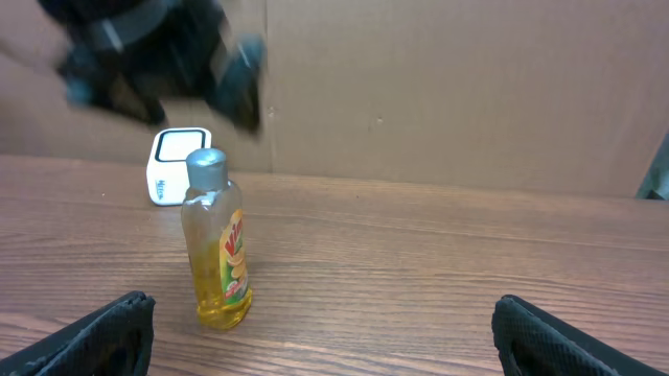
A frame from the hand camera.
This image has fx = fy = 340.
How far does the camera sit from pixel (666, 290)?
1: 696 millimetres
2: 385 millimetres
2
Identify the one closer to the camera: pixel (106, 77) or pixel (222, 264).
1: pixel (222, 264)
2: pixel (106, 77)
2
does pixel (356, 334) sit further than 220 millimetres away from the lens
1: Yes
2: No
1
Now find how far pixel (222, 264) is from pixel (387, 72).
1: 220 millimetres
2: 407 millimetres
2
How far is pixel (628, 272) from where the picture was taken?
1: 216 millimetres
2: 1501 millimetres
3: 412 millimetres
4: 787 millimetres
3
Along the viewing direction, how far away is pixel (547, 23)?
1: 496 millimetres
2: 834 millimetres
1
